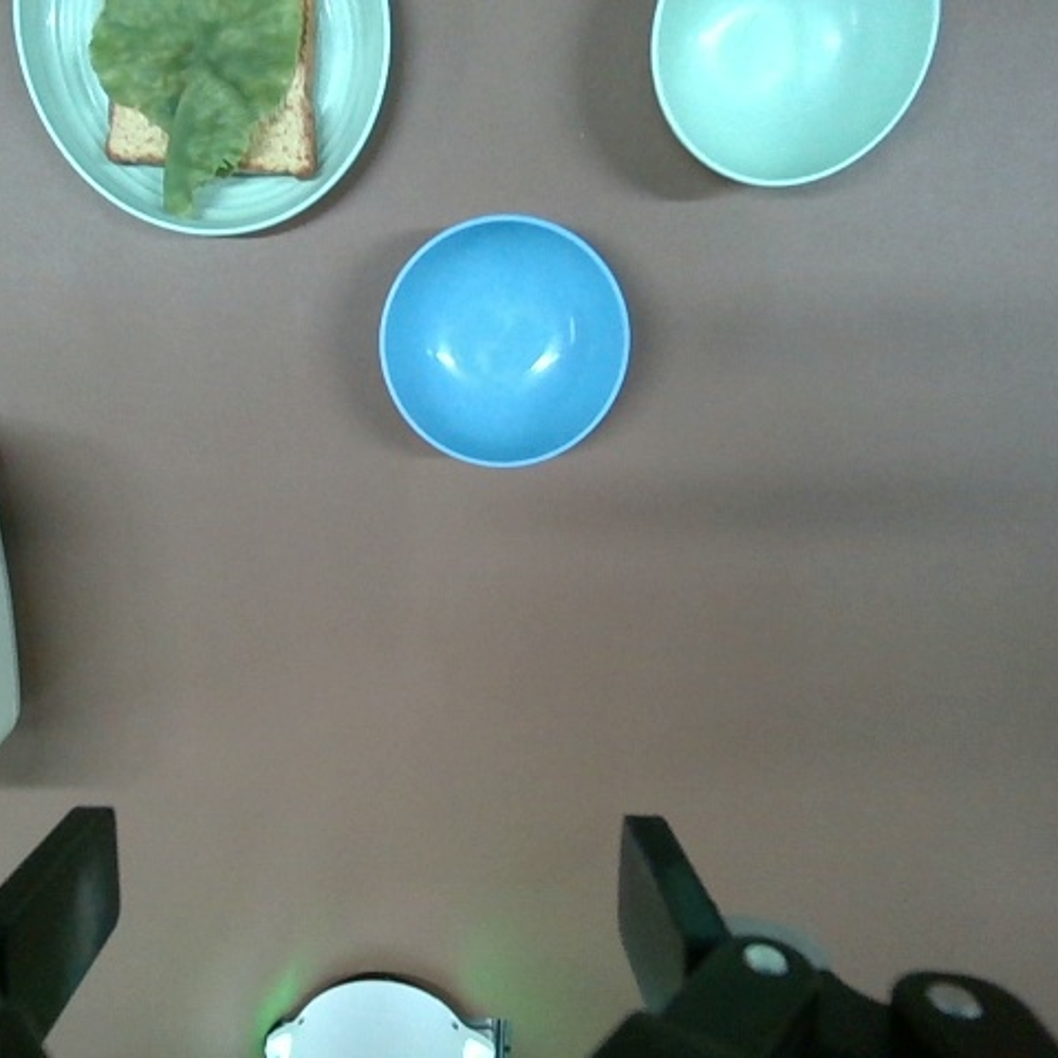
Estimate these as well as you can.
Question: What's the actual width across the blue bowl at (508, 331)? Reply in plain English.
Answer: I'd say 5.3 inches.

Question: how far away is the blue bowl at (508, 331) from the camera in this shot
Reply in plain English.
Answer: Somewhere near 19.8 inches.

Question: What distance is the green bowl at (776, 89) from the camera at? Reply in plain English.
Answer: Somewhere near 17.9 inches.

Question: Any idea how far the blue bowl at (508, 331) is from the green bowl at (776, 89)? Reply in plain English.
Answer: Close to 7.5 inches.

